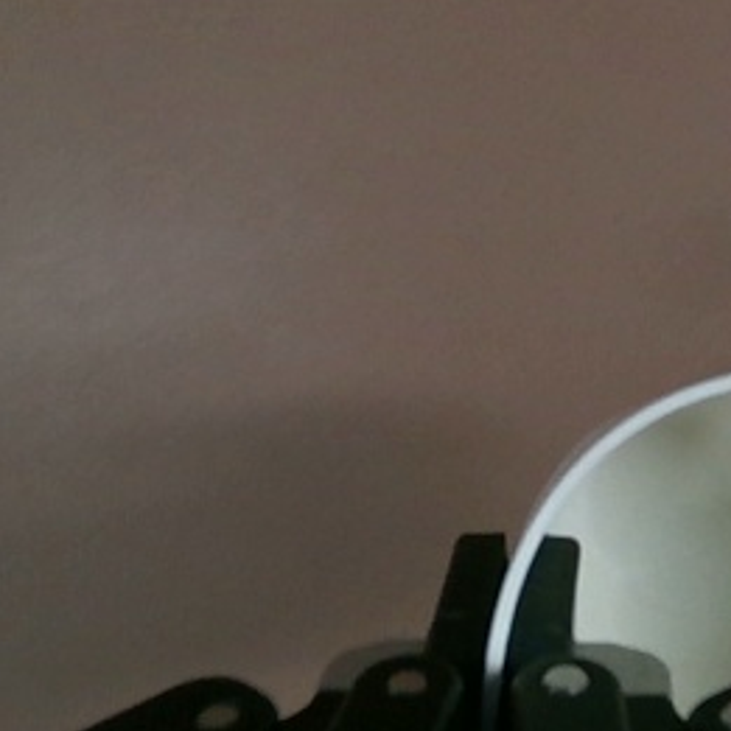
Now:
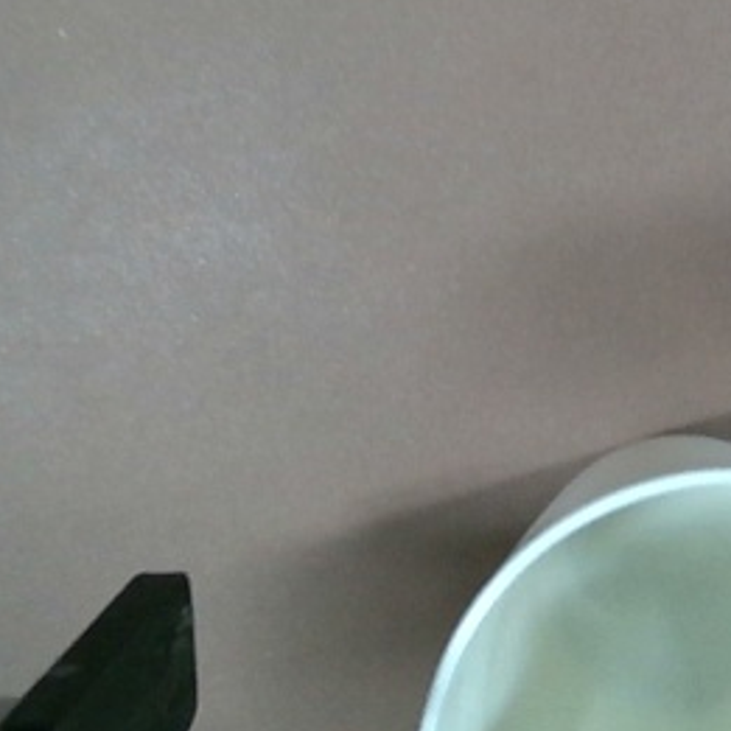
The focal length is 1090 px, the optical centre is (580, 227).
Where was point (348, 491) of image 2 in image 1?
out of view
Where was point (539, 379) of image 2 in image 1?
out of view
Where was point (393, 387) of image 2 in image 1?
out of view
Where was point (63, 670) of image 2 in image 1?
on the gripper
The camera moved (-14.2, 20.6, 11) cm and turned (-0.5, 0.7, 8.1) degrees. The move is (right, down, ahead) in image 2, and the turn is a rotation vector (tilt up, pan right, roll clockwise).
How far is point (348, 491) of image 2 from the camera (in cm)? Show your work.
Same point in image 1: out of view, so can't triangulate
Depth by eye ≈ 20.9 cm
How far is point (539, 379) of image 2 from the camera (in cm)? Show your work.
Same point in image 1: out of view, so can't triangulate
Depth by eye ≈ 21.1 cm
